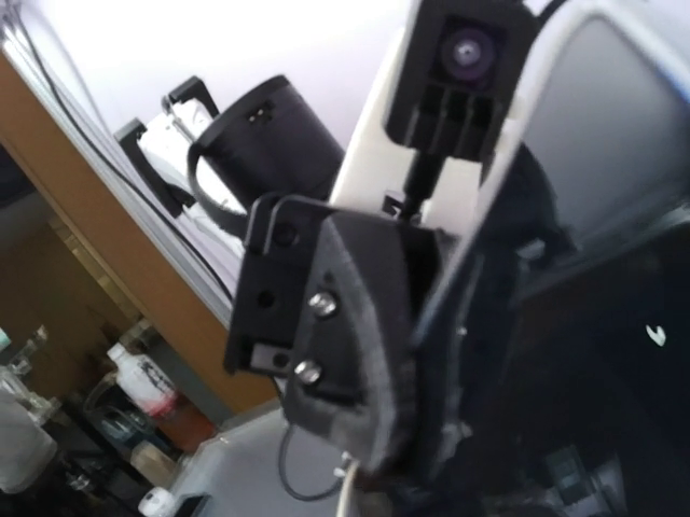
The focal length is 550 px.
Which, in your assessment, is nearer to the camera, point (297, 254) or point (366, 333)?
point (366, 333)

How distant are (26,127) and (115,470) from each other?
2619 mm

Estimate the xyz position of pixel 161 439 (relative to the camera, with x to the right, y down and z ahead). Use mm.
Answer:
(-1164, 1183, 3398)

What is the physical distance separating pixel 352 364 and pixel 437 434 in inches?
2.35

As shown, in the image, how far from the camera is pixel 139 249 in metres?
1.639

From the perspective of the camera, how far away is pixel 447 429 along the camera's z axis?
95 mm

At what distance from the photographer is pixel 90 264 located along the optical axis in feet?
17.884

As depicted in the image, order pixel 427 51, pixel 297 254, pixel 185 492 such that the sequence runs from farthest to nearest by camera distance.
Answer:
pixel 185 492 → pixel 297 254 → pixel 427 51

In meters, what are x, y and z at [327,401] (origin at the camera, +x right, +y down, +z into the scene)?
(-0.003, 0.038, 0.145)

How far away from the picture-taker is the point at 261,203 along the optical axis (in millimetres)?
176

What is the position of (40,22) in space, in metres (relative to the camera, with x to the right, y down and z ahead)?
(-0.409, -0.324, 0.662)

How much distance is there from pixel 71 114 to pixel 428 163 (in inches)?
26.50

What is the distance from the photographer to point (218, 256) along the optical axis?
0.763 m

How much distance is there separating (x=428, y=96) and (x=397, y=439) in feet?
0.323

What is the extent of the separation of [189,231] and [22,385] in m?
2.720

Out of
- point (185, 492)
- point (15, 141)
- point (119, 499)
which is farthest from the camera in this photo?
point (119, 499)

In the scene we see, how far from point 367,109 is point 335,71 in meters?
0.462

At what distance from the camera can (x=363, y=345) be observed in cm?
12.1

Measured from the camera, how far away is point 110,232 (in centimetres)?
160.2

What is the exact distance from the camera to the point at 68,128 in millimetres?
697

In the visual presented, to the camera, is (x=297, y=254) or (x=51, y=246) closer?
(x=297, y=254)

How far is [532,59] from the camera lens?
0.470 feet

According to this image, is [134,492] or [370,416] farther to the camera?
[134,492]
